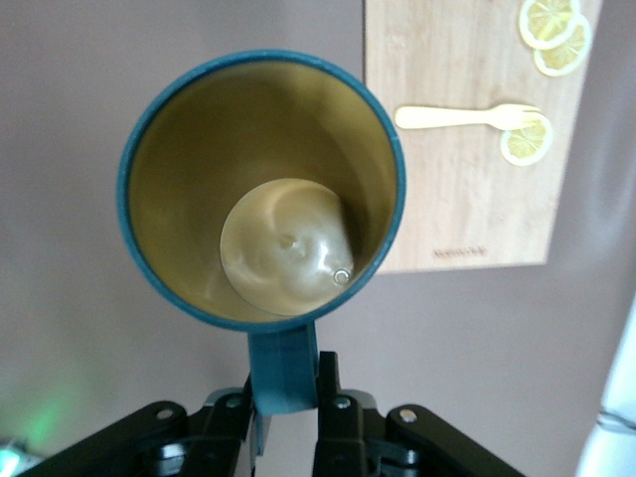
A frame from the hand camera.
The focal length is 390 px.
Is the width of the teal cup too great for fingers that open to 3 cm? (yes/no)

yes

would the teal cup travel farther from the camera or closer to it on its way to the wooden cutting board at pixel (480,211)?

farther

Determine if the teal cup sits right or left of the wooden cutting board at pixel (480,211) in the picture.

left

